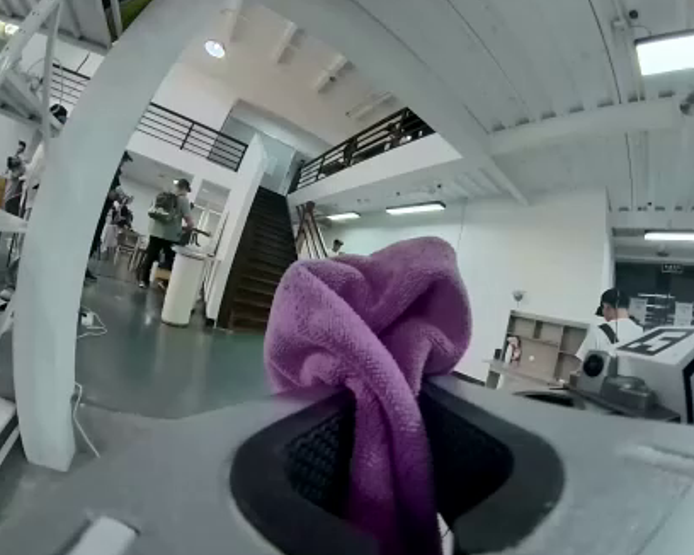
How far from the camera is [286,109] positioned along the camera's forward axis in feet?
20.499

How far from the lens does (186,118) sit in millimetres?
5137

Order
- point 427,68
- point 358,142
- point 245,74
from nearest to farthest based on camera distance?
point 427,68 → point 358,142 → point 245,74

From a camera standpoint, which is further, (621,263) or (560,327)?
(621,263)

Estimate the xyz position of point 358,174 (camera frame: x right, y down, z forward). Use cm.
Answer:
(13.9, -158.7, 377.8)

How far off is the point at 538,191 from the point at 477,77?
188.6 centimetres

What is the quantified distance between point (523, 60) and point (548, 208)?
1959 millimetres

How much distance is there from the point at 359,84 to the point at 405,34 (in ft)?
18.286

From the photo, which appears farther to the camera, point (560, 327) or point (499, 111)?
point (560, 327)

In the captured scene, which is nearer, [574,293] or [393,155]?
[574,293]

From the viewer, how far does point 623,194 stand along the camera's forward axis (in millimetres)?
1852

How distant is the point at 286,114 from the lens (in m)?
6.289

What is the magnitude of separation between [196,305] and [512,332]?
162.41 inches

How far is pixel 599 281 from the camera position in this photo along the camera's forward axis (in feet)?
6.200

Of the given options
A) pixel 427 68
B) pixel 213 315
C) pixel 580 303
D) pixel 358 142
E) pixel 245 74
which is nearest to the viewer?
pixel 427 68

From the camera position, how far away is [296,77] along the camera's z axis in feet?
19.870

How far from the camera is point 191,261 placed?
2.474m

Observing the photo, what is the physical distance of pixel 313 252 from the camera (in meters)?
4.937

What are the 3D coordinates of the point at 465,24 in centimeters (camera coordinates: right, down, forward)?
(66.1, -156.1, 103.3)

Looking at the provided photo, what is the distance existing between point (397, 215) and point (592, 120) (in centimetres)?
364.2

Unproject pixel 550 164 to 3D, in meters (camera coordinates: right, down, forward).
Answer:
(2.084, -1.167, 1.988)

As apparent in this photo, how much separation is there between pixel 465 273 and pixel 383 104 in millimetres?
5235

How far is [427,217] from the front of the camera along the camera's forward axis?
4066 millimetres
